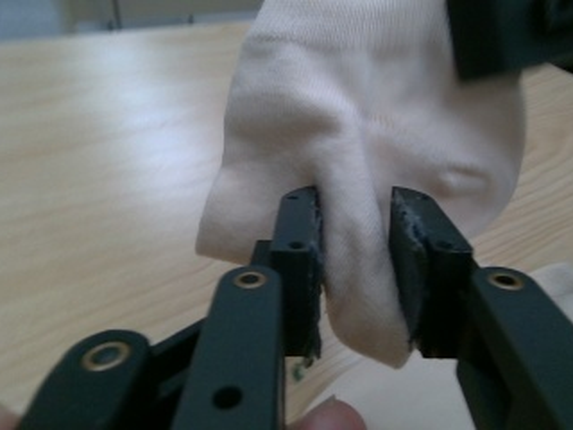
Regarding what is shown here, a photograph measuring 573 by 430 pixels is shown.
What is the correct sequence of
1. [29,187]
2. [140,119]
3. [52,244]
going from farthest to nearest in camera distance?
[140,119] → [29,187] → [52,244]

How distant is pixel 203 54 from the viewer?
0.404 meters

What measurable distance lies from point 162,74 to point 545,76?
0.436 metres

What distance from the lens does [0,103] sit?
0.305 metres

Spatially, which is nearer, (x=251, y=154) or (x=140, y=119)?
(x=251, y=154)

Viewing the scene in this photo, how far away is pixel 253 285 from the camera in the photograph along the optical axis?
0.231 feet

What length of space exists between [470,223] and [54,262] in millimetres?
191

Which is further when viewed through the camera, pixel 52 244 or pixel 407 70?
pixel 52 244

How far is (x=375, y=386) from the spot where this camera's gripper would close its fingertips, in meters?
0.083

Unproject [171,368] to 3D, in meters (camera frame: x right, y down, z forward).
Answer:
(-0.020, 0.027, 0.069)

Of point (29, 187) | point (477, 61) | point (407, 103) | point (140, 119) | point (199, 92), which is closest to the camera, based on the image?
point (477, 61)

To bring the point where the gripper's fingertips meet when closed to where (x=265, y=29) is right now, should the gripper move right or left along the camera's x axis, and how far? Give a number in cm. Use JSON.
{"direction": "left", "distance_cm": 2.3}

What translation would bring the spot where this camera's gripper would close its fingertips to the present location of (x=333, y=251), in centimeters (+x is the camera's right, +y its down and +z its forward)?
(-0.6, 0.1, -1.8)

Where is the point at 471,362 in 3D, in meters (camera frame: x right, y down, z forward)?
(0.035, 0.028, 0.070)

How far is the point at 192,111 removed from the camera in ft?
1.035

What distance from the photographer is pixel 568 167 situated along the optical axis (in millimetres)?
299

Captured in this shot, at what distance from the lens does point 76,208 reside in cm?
22.7

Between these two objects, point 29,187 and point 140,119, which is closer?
point 29,187

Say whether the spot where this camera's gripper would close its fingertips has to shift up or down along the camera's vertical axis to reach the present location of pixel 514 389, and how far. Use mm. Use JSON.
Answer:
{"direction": "down", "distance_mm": 17}

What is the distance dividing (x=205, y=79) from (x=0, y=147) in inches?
6.56

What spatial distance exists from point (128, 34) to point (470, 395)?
470mm

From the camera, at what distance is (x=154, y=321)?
178 mm

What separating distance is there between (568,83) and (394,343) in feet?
1.648

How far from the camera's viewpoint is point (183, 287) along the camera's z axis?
0.192m

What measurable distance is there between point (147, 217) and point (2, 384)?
0.326ft

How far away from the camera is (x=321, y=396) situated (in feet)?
0.516

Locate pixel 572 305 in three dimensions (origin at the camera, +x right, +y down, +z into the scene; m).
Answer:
(0.154, 0.049, 0.197)
